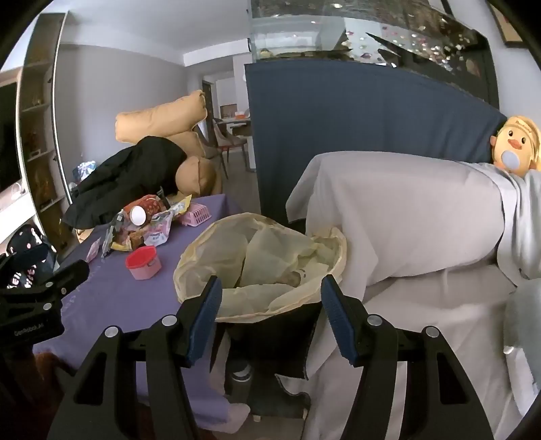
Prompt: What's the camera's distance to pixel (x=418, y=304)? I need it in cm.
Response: It's roughly 28.0 centimetres from the lens.

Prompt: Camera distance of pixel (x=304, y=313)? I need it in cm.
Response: It's about 30.8 centimetres away.

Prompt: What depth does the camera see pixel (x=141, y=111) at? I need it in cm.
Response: Around 103.6 centimetres.

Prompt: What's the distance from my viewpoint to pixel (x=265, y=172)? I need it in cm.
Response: Maybe 57.5 centimetres.

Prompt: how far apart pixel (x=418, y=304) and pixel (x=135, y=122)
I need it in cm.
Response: Around 154.7 centimetres, point to point.

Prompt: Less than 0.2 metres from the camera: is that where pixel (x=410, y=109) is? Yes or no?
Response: No

